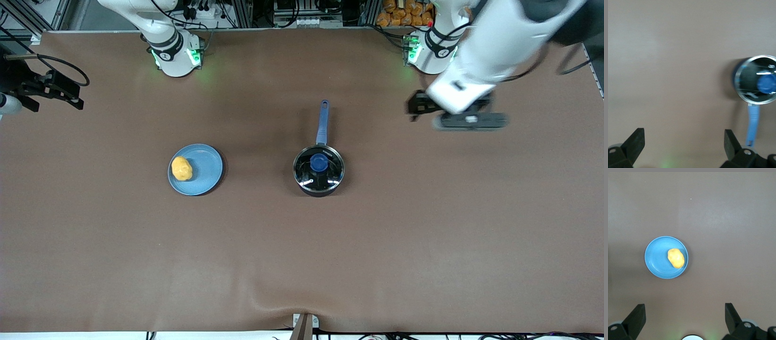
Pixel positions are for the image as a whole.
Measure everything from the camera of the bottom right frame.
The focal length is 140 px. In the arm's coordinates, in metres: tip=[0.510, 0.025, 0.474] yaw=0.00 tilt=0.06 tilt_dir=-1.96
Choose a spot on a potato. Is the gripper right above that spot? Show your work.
Potato: at (676, 257)
Where the gripper would land: (693, 252)
Offset right in the image ≈ -0.071 m
Offset up in the image ≈ -0.017 m
Image right, in the arm's axes = (cos(yaw), sin(yaw)) = (cos(0.00), sin(0.00)) = (1.000, 0.000)
Image up, in the arm's axes = (-sin(yaw), cos(yaw)) = (0.000, 1.000)
Move = offset right × image right + offset up × image up = -0.071 × (1.000, 0.000) + (-0.017) × (0.000, 1.000) = (-0.071, -0.017) m
New position = tip + move = (0.510, 0.025) + (-0.071, -0.017) = (0.439, 0.008) m
Distance to move = √((-0.071)² + (-0.017)²) = 0.073 m
Lined up (within 0.02 m)? 0.073 ≥ 0.02, so no
